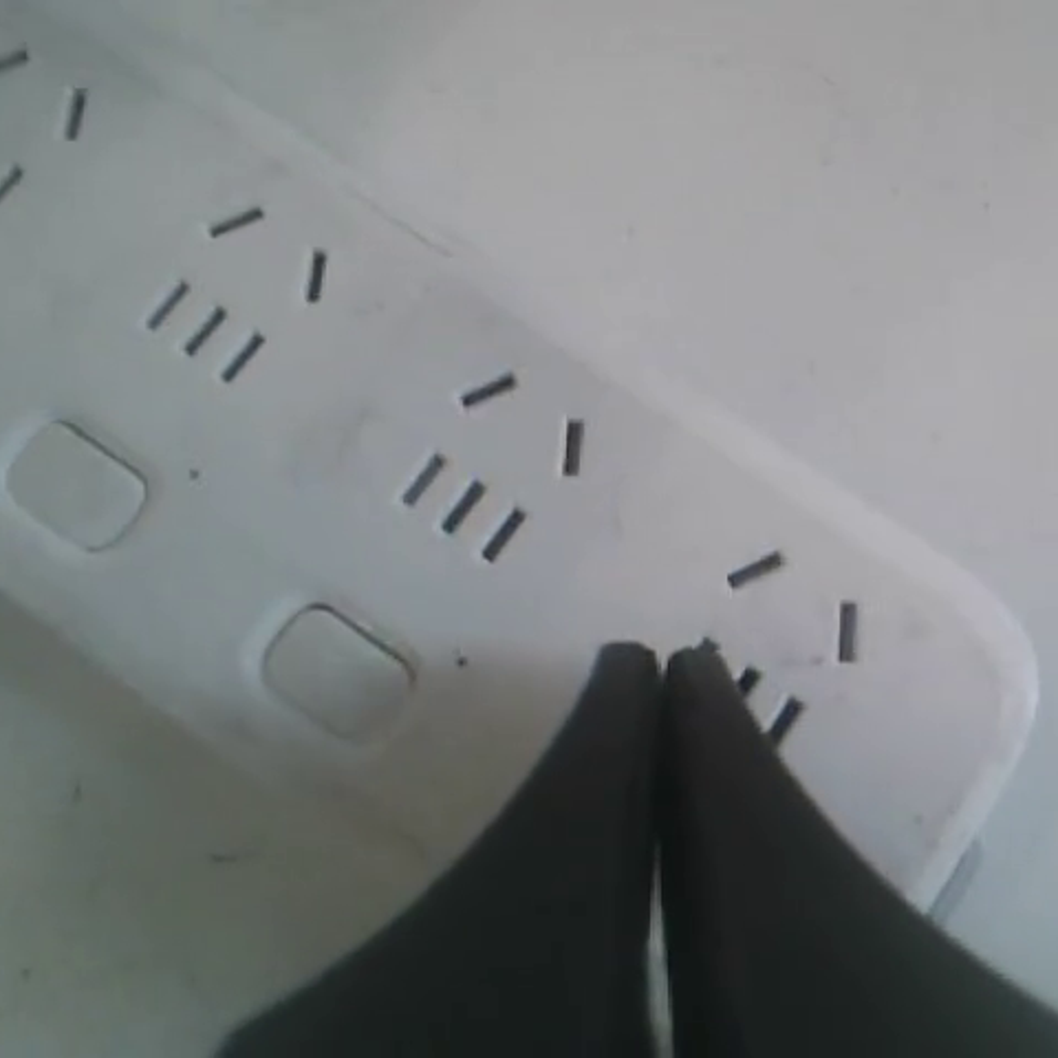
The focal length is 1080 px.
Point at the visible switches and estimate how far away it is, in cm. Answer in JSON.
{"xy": [336, 668], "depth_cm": 15.2}
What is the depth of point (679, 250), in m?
0.177
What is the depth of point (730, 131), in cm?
18.2
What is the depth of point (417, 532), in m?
0.157
